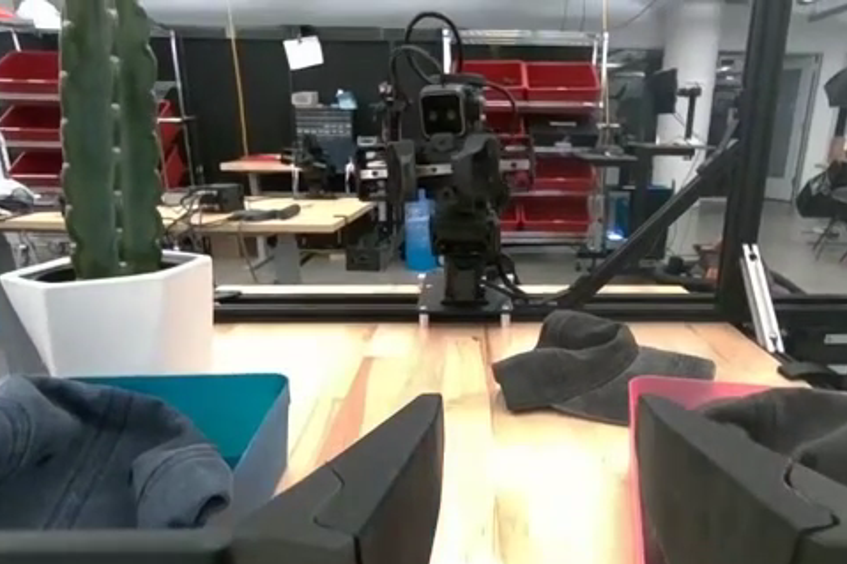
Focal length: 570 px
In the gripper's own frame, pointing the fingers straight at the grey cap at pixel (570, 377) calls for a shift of 6 cm right and 18 cm down.
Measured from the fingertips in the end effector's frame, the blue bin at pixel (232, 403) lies 21 cm left, 15 cm down and 30 cm forward.
